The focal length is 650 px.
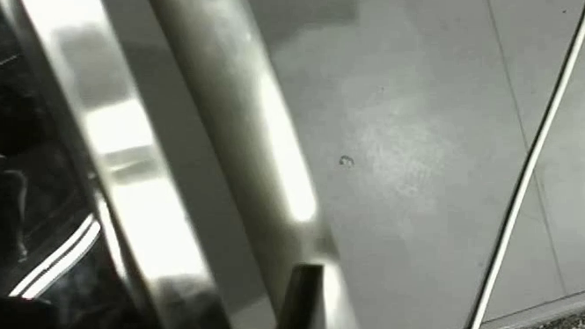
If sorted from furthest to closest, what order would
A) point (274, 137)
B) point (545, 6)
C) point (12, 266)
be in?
point (545, 6) > point (274, 137) > point (12, 266)

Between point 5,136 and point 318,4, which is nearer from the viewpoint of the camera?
point 5,136

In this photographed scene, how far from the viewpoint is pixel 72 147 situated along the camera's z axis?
0.133 meters

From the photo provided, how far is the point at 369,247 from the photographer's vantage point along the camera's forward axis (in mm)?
836

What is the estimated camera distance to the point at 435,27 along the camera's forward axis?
2.602 feet

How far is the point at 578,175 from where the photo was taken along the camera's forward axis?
0.808 metres

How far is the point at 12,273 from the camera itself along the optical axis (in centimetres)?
12.9

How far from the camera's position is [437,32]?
79.3cm

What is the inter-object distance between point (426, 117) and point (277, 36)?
207mm

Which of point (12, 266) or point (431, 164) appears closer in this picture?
point (12, 266)

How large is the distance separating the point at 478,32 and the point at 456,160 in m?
0.161

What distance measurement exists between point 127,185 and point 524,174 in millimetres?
750

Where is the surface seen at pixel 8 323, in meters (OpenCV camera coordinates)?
(-0.053, 0.030, 0.128)

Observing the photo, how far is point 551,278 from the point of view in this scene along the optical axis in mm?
826

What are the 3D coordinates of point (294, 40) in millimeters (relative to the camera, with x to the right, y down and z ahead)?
(4, -149, 803)

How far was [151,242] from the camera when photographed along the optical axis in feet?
0.447
